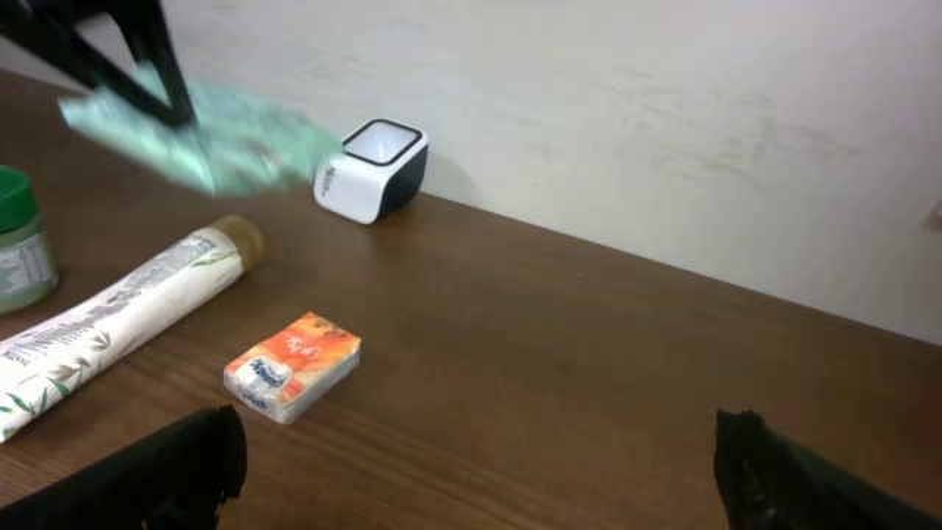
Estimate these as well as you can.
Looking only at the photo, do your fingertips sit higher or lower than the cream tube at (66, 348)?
lower
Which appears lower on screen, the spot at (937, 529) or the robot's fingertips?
the spot at (937, 529)
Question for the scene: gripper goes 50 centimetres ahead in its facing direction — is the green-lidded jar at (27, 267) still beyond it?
nope
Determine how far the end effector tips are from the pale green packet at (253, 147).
21.3 centimetres
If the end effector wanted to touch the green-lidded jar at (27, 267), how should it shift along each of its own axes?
left 29.8 centimetres, down 6.4 centimetres, forward 21.5 centimetres
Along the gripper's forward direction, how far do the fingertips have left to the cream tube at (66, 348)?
15.4 centimetres
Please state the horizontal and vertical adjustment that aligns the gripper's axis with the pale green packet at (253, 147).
left 11.3 centimetres, up 2.3 centimetres
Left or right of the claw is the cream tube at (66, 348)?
left
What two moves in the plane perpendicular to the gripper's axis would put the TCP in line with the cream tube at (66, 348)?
left 23.2 centimetres, down 8.7 centimetres
